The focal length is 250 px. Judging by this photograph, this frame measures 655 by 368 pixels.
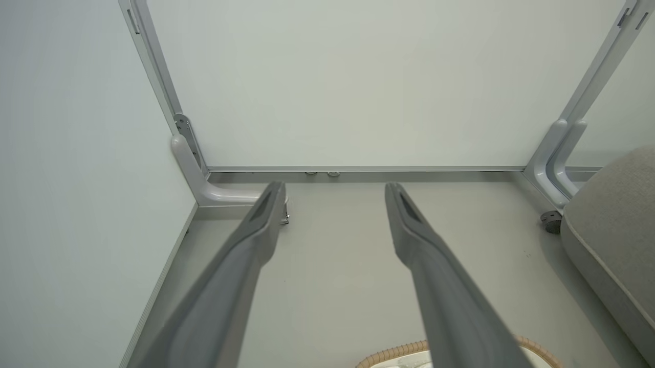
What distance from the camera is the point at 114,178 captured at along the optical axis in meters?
0.339

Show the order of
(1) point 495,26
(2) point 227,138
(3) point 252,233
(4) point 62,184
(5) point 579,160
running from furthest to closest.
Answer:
(5) point 579,160, (2) point 227,138, (1) point 495,26, (4) point 62,184, (3) point 252,233

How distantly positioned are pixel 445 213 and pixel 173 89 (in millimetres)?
742

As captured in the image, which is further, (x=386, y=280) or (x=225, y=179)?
(x=225, y=179)

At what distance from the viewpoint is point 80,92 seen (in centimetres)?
28.4

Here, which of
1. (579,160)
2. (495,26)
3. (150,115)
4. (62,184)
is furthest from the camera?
(579,160)

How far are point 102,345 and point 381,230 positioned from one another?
1.815 feet

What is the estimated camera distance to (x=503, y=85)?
57.1 centimetres

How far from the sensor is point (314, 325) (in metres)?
0.468

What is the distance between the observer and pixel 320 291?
0.518 meters

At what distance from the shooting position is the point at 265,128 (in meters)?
0.616

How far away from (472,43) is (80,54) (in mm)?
653

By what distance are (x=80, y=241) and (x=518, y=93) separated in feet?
2.818

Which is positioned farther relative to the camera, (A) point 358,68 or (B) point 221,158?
(B) point 221,158

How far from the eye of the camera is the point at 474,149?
2.247 feet

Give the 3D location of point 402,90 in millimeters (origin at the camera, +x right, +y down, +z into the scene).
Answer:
(173, -195, 569)

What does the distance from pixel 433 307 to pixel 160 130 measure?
0.520 metres

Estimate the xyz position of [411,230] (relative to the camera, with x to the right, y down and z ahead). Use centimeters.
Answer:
(2.7, 1.8, 8.1)

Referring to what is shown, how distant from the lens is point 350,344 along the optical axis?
445 mm

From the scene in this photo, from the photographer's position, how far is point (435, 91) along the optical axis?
573 mm

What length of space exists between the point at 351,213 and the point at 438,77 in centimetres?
39.2

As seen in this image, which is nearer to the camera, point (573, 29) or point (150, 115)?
point (150, 115)

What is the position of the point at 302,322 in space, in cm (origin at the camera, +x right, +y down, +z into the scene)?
(-4.8, 28.2, 47.3)
